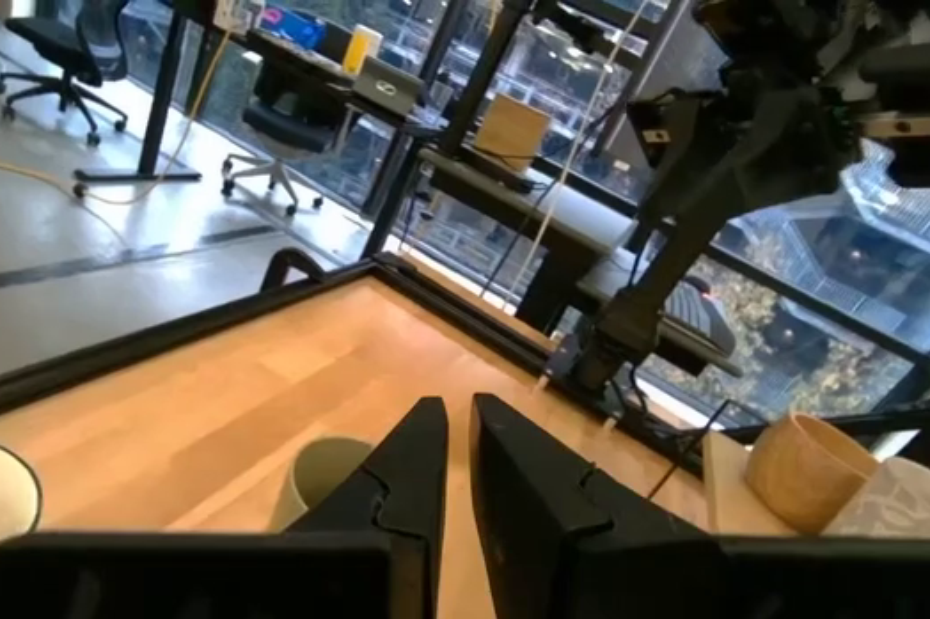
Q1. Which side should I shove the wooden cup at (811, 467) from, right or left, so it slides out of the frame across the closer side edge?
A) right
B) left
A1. B

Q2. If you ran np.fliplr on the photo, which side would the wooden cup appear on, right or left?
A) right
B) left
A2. B

